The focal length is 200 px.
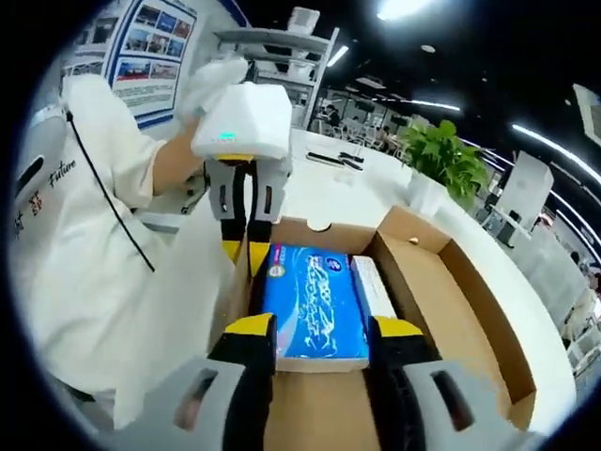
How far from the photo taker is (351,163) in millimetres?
847

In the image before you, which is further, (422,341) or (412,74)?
(412,74)

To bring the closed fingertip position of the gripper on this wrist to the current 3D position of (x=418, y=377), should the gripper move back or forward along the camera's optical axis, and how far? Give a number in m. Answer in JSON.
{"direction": "back", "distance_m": 0.077}

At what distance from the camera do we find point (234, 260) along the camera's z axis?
19.6cm

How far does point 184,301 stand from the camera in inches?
7.34

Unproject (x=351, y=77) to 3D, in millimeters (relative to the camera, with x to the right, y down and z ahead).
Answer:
(903, -3923, 3968)

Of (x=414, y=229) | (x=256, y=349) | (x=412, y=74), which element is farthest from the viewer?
(x=412, y=74)

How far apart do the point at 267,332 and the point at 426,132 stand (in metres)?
0.678

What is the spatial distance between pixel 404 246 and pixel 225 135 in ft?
0.778

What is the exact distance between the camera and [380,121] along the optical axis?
4675mm

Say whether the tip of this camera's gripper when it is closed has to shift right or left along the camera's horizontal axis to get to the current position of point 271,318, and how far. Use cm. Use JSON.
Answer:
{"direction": "left", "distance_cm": 3.7}

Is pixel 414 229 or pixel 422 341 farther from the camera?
pixel 414 229

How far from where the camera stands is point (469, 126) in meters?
3.320

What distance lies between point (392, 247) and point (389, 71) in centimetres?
486.2

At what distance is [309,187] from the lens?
534mm

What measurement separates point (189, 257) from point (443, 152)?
2.243ft

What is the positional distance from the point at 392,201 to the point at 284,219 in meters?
0.520

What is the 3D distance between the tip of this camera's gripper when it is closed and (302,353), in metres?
0.045

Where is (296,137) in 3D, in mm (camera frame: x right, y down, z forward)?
(-127, -566, 1132)

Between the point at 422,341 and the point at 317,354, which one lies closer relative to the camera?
the point at 422,341

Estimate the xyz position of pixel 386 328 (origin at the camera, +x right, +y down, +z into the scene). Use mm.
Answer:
(37, 53, 91)

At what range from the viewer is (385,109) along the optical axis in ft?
14.754

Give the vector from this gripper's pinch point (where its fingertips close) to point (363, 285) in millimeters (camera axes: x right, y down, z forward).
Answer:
(37, 2, 67)

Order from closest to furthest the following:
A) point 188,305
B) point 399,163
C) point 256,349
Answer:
1. point 256,349
2. point 188,305
3. point 399,163

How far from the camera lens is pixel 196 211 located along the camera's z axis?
12.76 inches

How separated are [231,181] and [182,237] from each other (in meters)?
0.174

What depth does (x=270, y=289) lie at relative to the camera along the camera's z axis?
6.84 inches
